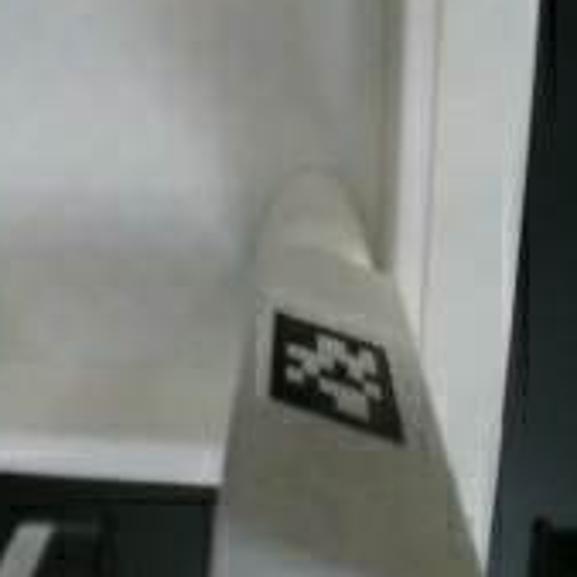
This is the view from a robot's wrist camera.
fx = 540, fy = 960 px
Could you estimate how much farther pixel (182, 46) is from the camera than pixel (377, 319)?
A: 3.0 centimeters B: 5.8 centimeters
A

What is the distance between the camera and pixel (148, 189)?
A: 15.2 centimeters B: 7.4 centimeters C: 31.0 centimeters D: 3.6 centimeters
A

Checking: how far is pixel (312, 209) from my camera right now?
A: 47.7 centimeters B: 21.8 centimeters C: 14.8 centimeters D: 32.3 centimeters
C

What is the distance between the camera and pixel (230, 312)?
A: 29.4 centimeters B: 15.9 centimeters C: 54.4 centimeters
B

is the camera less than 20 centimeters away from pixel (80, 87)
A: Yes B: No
A

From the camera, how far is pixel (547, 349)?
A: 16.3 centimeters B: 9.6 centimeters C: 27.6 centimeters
A

